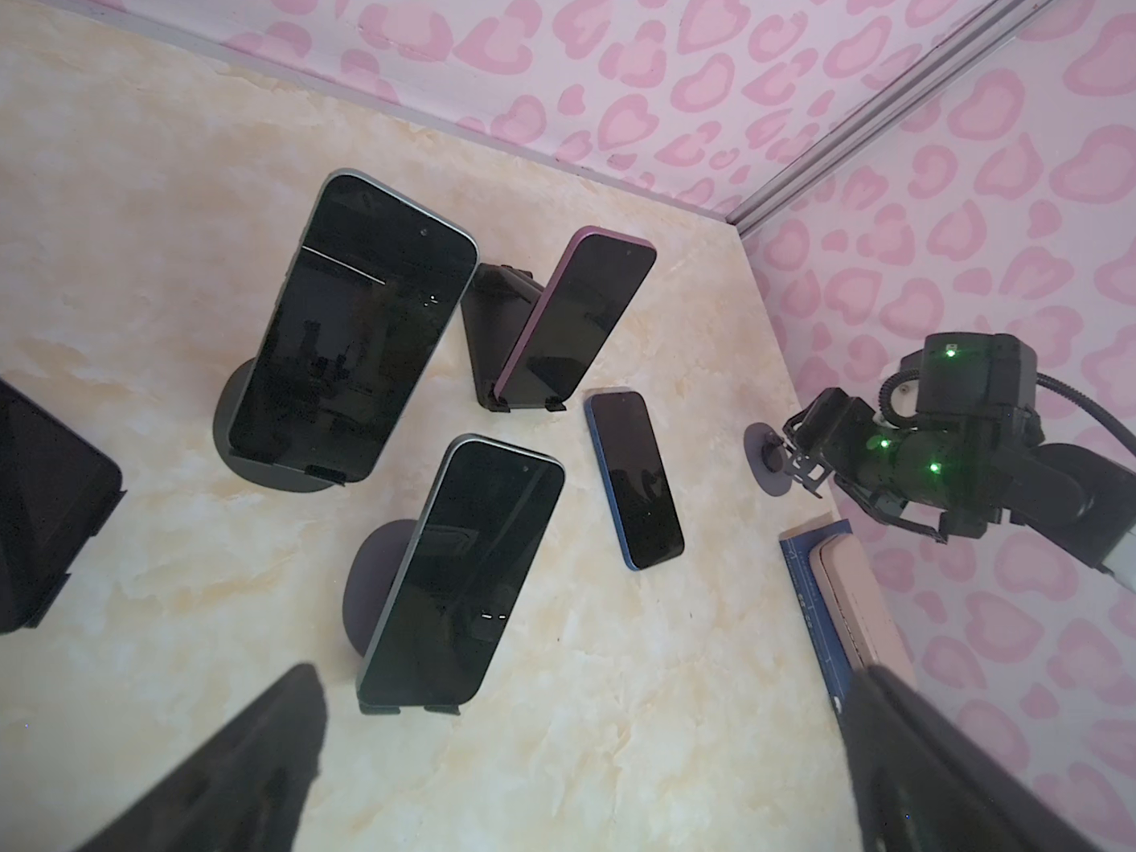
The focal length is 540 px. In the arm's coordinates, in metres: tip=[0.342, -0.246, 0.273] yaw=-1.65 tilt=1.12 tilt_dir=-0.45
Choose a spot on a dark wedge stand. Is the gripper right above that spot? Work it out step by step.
Dark wedge stand: pixel (491, 307)
Where the gripper would land: (265, 719)
Error right in the image ≈ 0.093 m
Error up in the image ≈ 0.279 m
Image right, in the arm's axes = (cos(yaw), sin(yaw)) = (cos(-1.65), sin(-1.65)) = (-0.079, -0.997)
Image up, in the arm's axes = (-sin(yaw), cos(yaw)) = (0.997, -0.079)
Move = error right × image right + error up × image up = 0.093 × (-0.079, -0.997) + 0.279 × (0.997, -0.079) = (0.271, -0.115) m
Goal = tip + move = (0.342, -0.246) + (0.271, -0.115) = (0.613, -0.361) m
Distance to move = √(0.271² + (-0.115)²) = 0.294 m
Lined up (within 0.02 m)? 0.294 ≥ 0.02, so no
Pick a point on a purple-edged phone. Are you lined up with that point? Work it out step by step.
Purple-edged phone: pixel (572, 322)
Where the gripper would land: (265, 719)
Error right in the image ≈ 0.116 m
Error up in the image ≈ 0.226 m
Image right, in the arm's axes = (cos(yaw), sin(yaw)) = (cos(-1.65), sin(-1.65)) = (-0.079, -0.997)
Image up, in the arm's axes = (-sin(yaw), cos(yaw)) = (0.997, -0.079)
Move = error right × image right + error up × image up = 0.116 × (-0.079, -0.997) + 0.226 × (0.997, -0.079) = (0.216, -0.134) m
Goal = tip + move = (0.342, -0.246) + (0.216, -0.134) = (0.558, -0.380) m
Distance to move = √(0.216² + (-0.134)²) = 0.254 m
Lined up (within 0.02 m)? 0.254 ≥ 0.02, so no
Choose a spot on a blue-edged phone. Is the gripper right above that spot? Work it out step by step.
Blue-edged phone: pixel (633, 477)
Where the gripper would land: (265, 719)
Error right in the image ≈ 0.247 m
Error up in the image ≈ 0.174 m
Image right, in the arm's axes = (cos(yaw), sin(yaw)) = (cos(-1.65), sin(-1.65)) = (-0.079, -0.997)
Image up, in the arm's axes = (-sin(yaw), cos(yaw)) = (0.997, -0.079)
Move = error right × image right + error up × image up = 0.247 × (-0.079, -0.997) + 0.174 × (0.997, -0.079) = (0.154, -0.260) m
Goal = tip + move = (0.342, -0.246) + (0.154, -0.260) = (0.496, -0.506) m
Distance to move = √(0.154² + (-0.260)²) = 0.302 m
Lined up (within 0.02 m)? 0.302 ≥ 0.02, so no
